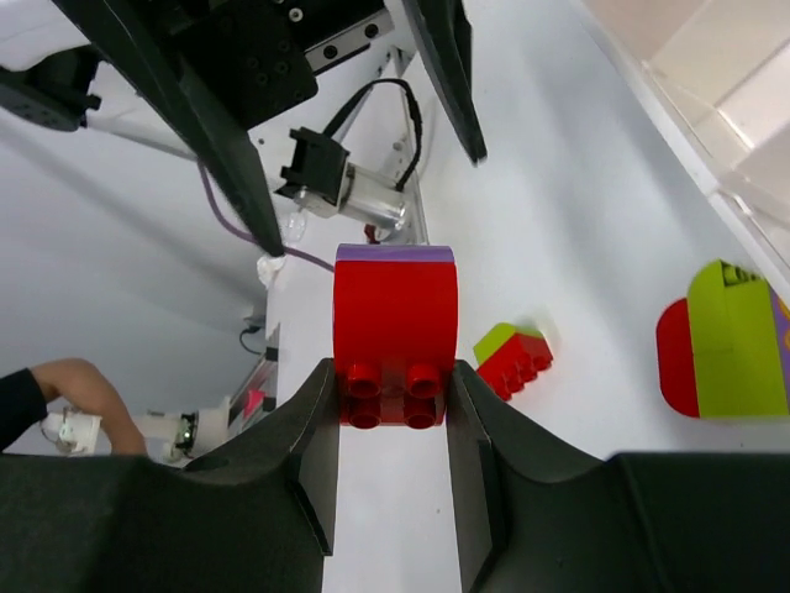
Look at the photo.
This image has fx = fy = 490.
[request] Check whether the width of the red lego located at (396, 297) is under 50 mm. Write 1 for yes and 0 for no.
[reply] 1
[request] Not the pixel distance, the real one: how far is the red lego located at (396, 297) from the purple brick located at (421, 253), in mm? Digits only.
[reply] 16
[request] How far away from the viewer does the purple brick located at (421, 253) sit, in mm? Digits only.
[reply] 131
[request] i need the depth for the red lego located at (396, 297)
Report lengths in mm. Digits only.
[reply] 123
